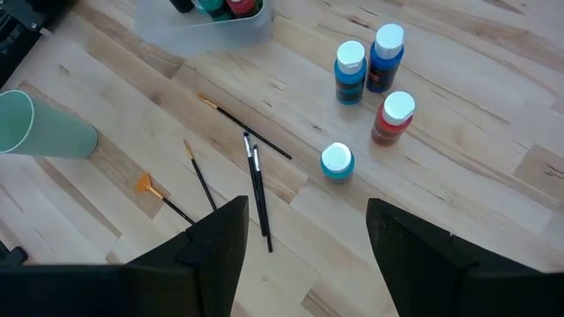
A person faces the camera. To push the red paint bottle located at (397, 110) toward the cup, which way should they slide it, their right or left?
Right
If a sideways scanning beam hits the cup after the red paint bottle located at (397, 110), is it travelling toward the right or left?
Left
